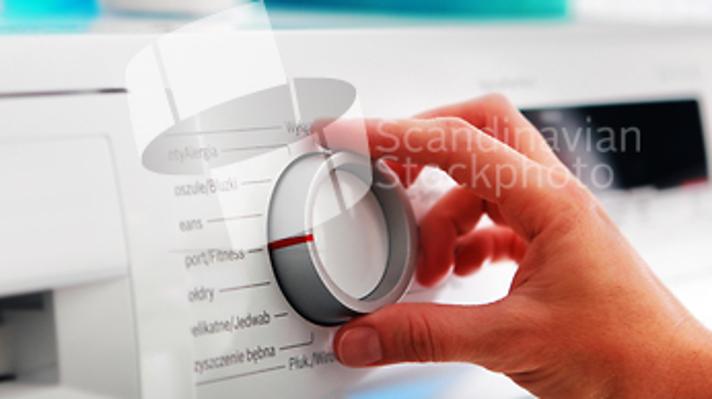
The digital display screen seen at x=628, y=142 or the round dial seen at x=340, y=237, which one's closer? The round dial is nearer.
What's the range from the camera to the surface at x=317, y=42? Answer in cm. About 42.9 cm from the camera.
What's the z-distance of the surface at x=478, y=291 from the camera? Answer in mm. I'd estimate 448 mm.
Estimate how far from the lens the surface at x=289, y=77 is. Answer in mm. 415 mm from the camera.
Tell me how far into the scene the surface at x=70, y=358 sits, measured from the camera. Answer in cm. It's roughly 36.7 cm from the lens.
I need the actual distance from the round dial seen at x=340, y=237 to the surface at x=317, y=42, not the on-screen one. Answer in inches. About 2.7 in apart.
